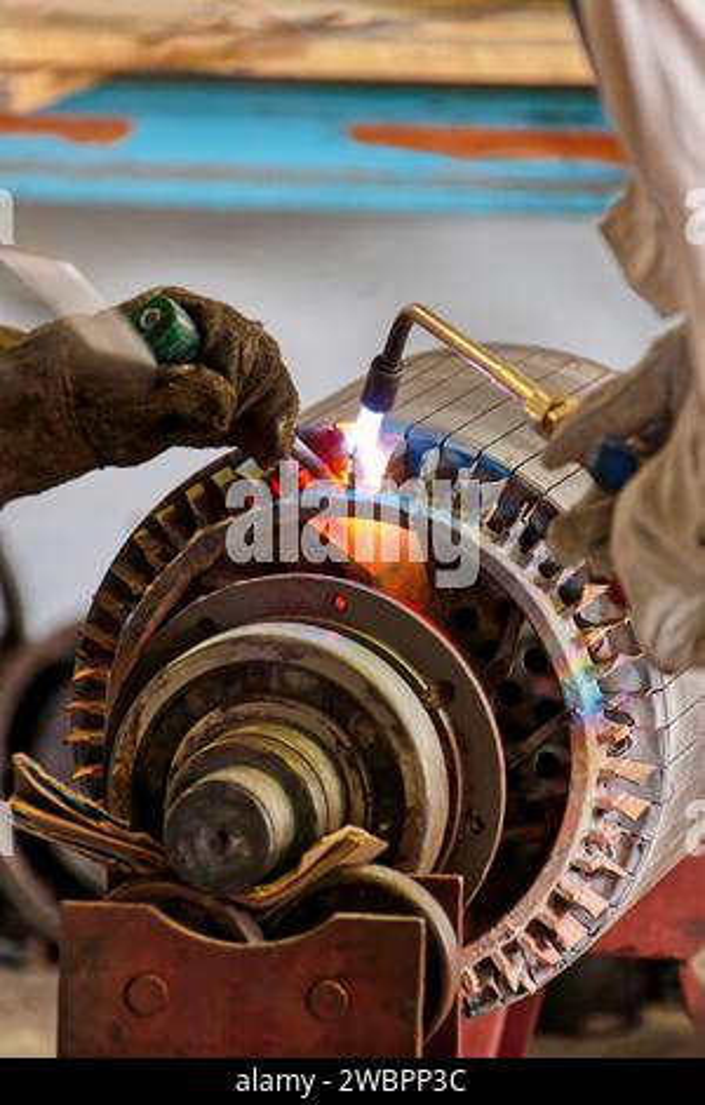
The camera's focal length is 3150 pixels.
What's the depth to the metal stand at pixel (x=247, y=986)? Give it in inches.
Around 81 inches.
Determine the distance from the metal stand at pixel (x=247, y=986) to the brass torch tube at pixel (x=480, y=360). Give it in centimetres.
Looks like 51 centimetres.
